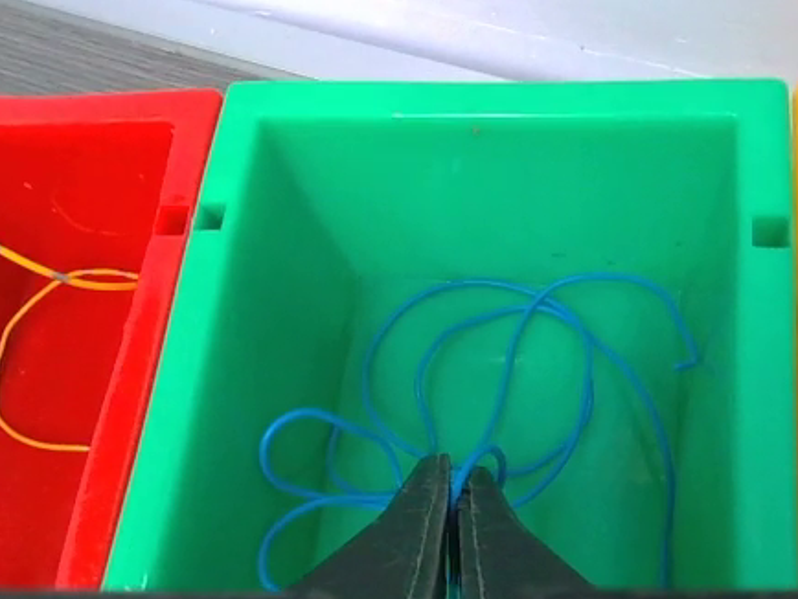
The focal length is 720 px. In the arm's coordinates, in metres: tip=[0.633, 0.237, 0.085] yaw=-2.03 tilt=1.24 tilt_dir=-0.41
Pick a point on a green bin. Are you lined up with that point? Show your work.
Green bin: pixel (353, 195)
Spot straight below the gripper: (482, 524)
Error right in the image ~ -0.025 m
Error up in the image ~ 0.073 m
Image right, in the arm's axes = (cos(yaw), sin(yaw)) = (cos(-2.03), sin(-2.03)) = (-0.443, -0.896)
Image up, in the arm's axes = (-sin(yaw), cos(yaw)) = (0.896, -0.443)
Move = error right * image right + error up * image up = -0.025 * (-0.443, -0.896) + 0.073 * (0.896, -0.443) = (0.076, -0.010) m
New position = tip + move = (0.633, 0.237) + (0.076, -0.010) = (0.709, 0.227) m
Length of the move = sqrt(0.076**2 + (-0.010)**2) = 0.077 m
Lined up (within 0.02 m)? 0.077 >= 0.02, so no
